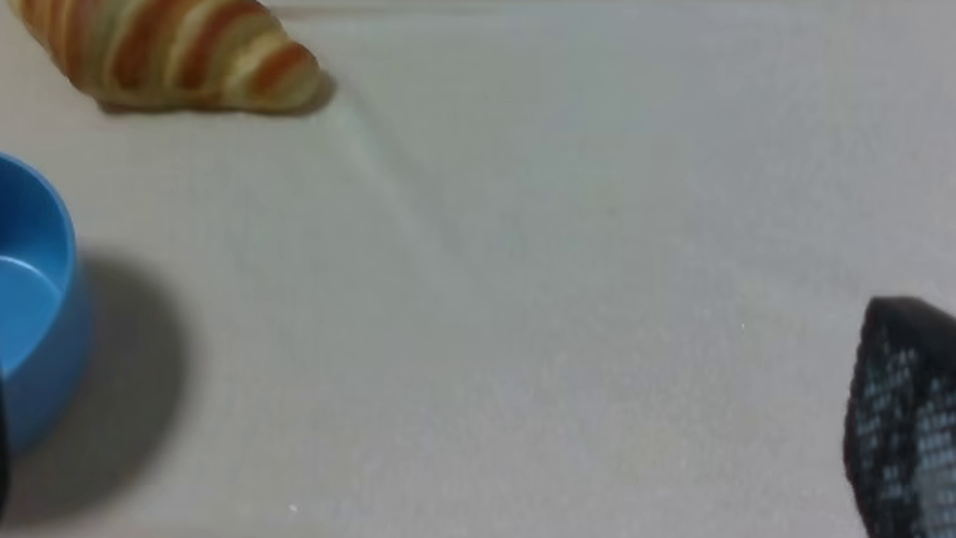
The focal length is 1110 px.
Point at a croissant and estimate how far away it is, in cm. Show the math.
Pixel: (150, 32)
Edges: (24, 22), (279, 25)
Span in pixels = sqrt((279 - 24)^2 + (25 - 22)^2) = 255 px
Real span: about 11.5 cm
Depth = focal length * real span / span in pixels = 1110 * 11.5 / 255 = 50.1 cm
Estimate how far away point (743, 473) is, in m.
0.38
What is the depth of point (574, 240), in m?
0.44
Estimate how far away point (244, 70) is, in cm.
47.1
